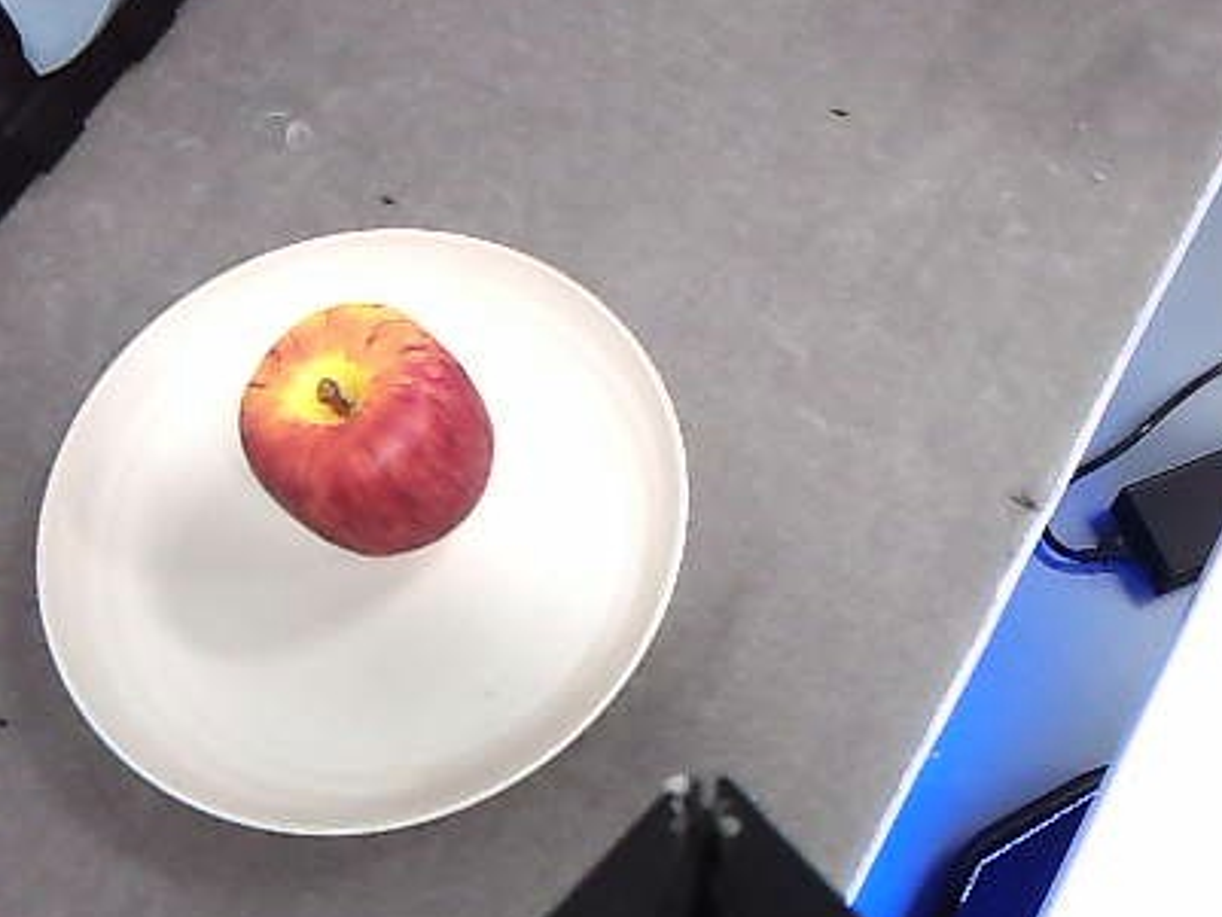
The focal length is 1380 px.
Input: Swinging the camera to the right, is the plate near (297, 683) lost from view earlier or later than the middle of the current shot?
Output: Earlier
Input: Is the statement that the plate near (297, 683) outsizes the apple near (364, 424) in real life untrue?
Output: No
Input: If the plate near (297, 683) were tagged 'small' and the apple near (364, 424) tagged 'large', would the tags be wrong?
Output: Yes
